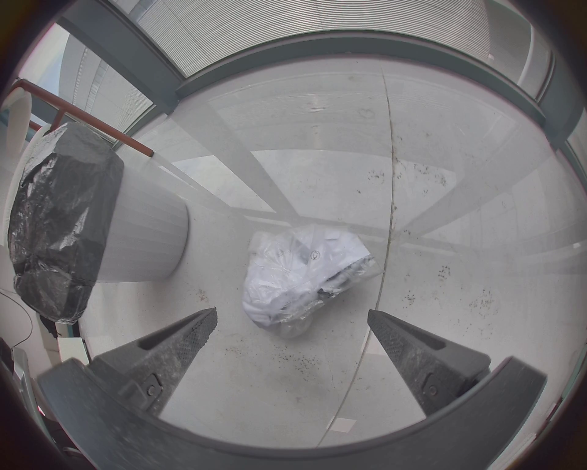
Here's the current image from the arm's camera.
Estimate how far from the lens the spot at pixel x=324, y=118 is.
[1] 0.11 m
[2] 0.07 m
[3] 0.15 m
[4] 0.22 m
=> [4] 0.22 m
The spot at pixel x=311, y=346 — depth?
[1] 0.08 m
[2] 0.35 m
[3] 0.16 m
=> [3] 0.16 m
Could you tell me how far apart the spot at pixel x=311, y=346 and the spot at pixel x=243, y=165 really are?
[1] 0.28 m
[2] 0.41 m
[3] 0.19 m
[4] 0.61 m
=> [1] 0.28 m
Quick one: the spot at pixel x=322, y=344 or the spot at pixel x=188, y=187, which is farther out from the camera?
[1] the spot at pixel x=188, y=187
[2] the spot at pixel x=322, y=344
=> [1] the spot at pixel x=188, y=187
